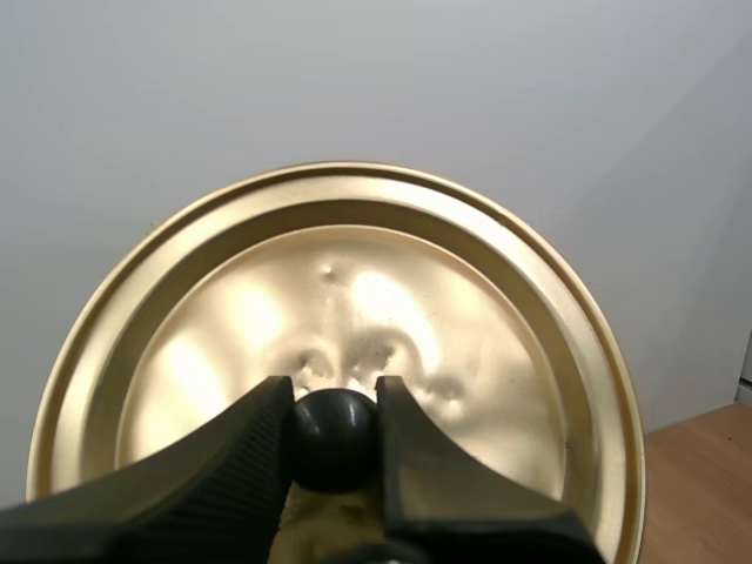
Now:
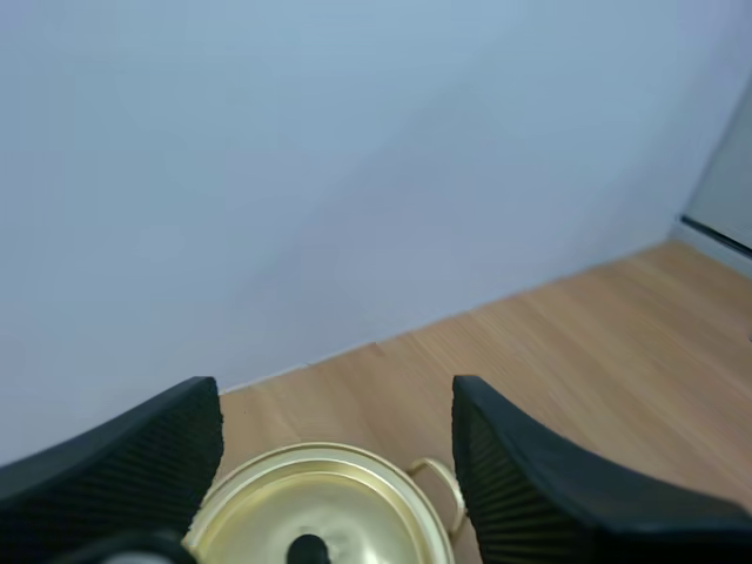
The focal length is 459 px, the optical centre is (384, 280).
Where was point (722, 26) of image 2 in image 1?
[711, 236]
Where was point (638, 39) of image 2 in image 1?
[629, 259]
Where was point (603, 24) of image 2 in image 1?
[592, 257]
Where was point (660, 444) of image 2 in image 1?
out of view
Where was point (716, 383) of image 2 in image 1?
out of view
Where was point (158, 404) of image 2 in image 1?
on the gripper
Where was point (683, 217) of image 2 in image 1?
[743, 381]
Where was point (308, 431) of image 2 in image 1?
out of view
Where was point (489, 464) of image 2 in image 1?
on the gripper
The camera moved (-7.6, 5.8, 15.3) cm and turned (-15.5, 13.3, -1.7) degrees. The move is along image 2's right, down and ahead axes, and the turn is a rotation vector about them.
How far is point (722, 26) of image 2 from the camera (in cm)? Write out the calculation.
Same point in image 1: (711, 236)
Lens distortion: small
With the camera's turn undone = (711, 236) rotated by (15.5, -13.3, 1.7) degrees = (587, 126)
Disparity in x = 587 - 722 = -135 px
Pixels from centre = 587 - 384 = 203 px
Depth = (focal length × move right - pixels from centre × move ahead) / disparity = (459 × (-7.6) - 203 × 15.3) / (-135) = (-3488.4 - 3105.9) / (-135) = -6594.3 / (-135) = 48.8 cm
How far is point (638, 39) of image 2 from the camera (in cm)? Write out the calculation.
Same point in image 1: (629, 259)
Lens distortion: small
With the camera's turn undone = (629, 259) rotated by (15.5, -13.3, 1.7) degrees = (515, 143)
Disparity in x = 515 - 638 = -123 px
Pixels from centre = 515 - 384 = 131 px
Depth = (focal length × move right - pixels from centre × move ahead) / disparity = (459 × (-7.6) - 131 × 15.3) / (-123) = (-3488.4 - 2004.3) / (-123) = -5492.7 / (-123) = 44.7 cm
